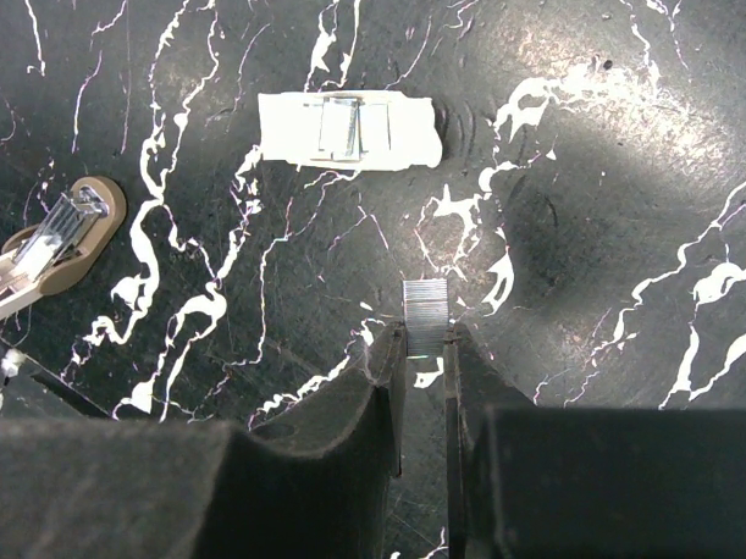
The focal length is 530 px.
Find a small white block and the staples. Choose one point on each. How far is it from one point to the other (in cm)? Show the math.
Small white block: at (349, 132), depth ≈ 22.2 cm
Staples: at (426, 313), depth ≈ 14.5 cm
Offset across the image ≈ 7.8 cm
Depth offset = 22.2 - 14.5 = 7.7 cm
Total distance = √(offset across the image² + depth offset²) = √(7.8² + 7.7²) = 11.0 cm
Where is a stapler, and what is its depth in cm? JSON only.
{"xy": [43, 247], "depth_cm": 26.1}
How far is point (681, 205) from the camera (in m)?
0.21
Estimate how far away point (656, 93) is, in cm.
20.4
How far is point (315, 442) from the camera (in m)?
0.07
